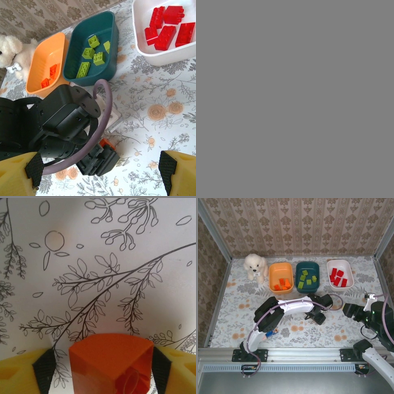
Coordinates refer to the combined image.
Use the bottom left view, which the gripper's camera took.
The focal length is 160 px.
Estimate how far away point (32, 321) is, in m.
0.085
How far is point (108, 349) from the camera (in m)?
0.076
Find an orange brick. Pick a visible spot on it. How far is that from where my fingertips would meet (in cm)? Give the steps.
Where the fingertips would meet: at (101, 354), depth ~ 9.4 cm
Orange brick: at (109, 361), depth ~ 7.0 cm
Ahead = object depth - fingertip depth = 7.0 - 9.4 = -2.4 cm
Right of the fingertips ~ 0.3 cm
Down from the fingertips ~ -0.6 cm
Distance = sqrt(ahead**2 + right**2 + down**2) = sqrt((-2.4)**2 + 0.3**2 + (-0.6)**2) = 2.5 cm
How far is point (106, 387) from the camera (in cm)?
6.7
